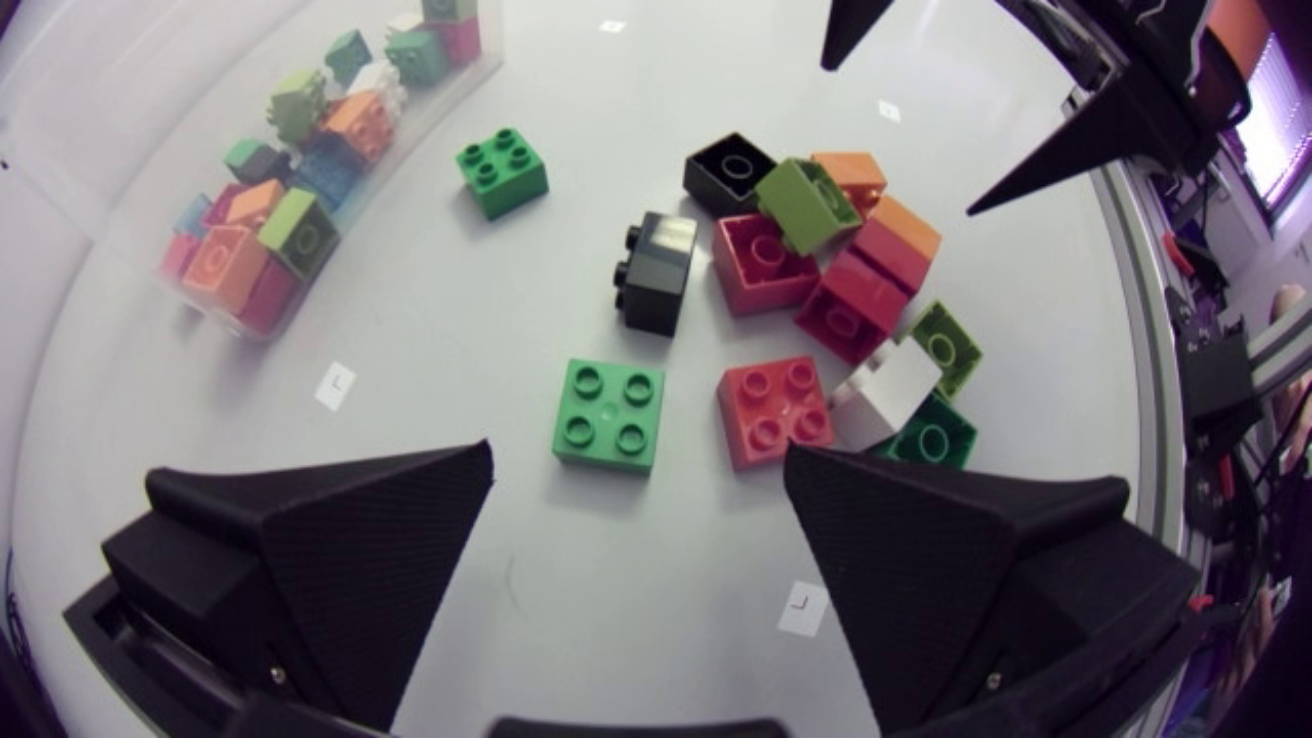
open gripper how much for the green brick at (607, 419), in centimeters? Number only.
3.1
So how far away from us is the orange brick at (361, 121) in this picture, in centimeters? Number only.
17.0
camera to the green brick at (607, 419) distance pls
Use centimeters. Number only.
14.1
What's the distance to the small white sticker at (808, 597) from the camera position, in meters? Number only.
0.134
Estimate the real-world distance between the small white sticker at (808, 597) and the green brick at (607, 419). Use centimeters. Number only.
9.4
